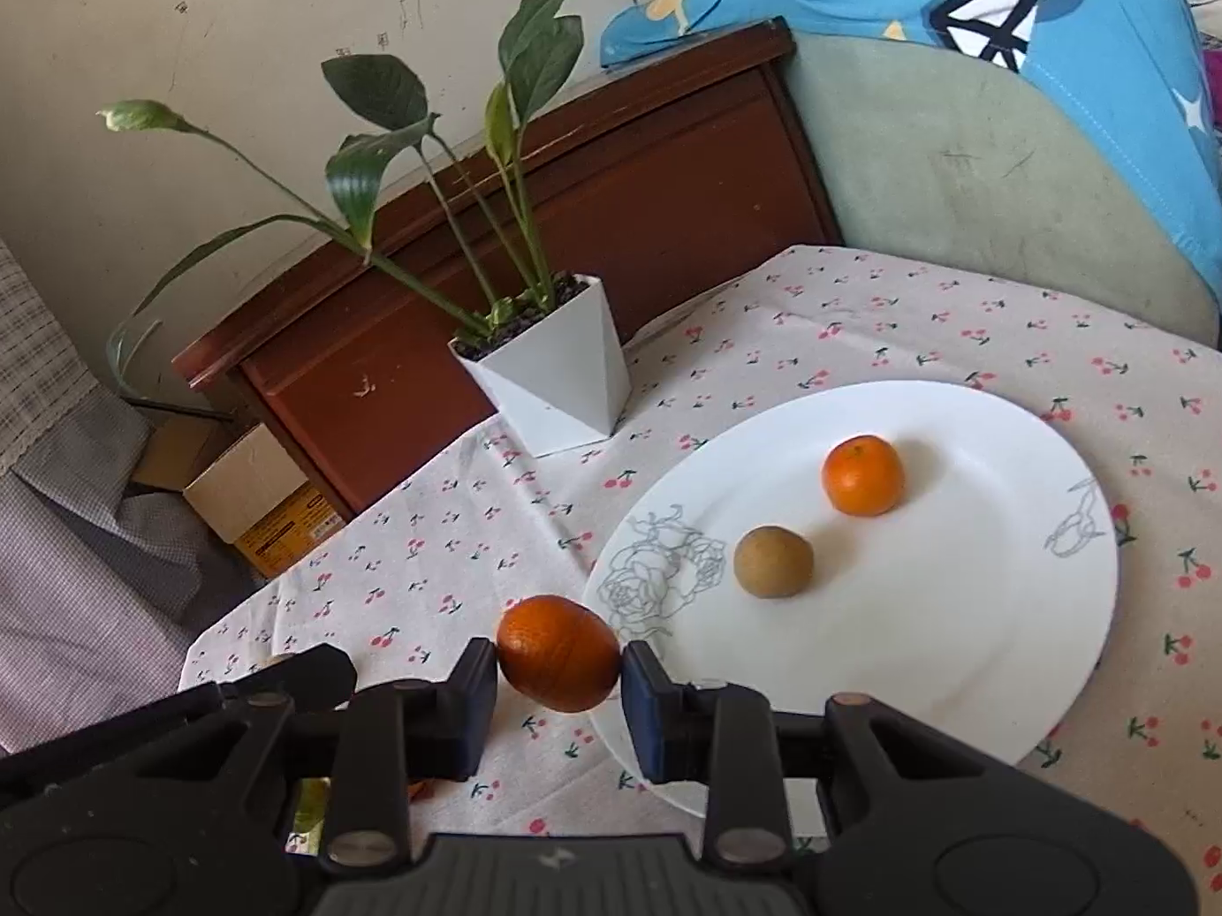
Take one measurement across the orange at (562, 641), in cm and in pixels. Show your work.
Real span ~ 2.3 cm
Edges: (531, 698), (582, 607)
Apparent span = sqrt((582 - 531)**2 + (698 - 607)**2) = 104 px
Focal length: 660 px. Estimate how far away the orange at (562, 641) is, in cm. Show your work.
Distance from the camera = focal length * real span / apparent span = 660 * 2.3 / 104 = 14.6 cm
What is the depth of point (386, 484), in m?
0.471
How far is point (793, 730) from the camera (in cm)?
8.6
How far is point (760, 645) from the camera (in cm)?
22.2
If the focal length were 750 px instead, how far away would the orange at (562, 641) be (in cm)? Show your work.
Distance from the camera = focal length * real span / apparent span = 750 * 2.3 / 104 = 16.6 cm
